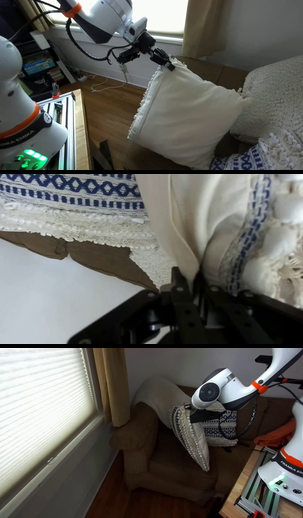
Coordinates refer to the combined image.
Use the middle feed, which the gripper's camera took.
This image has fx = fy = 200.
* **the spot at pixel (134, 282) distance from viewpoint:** 781 mm
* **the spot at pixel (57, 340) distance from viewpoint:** 878 mm
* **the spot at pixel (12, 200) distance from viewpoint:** 572 mm
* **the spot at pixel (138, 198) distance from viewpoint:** 560 mm
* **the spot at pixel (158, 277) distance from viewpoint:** 691 mm
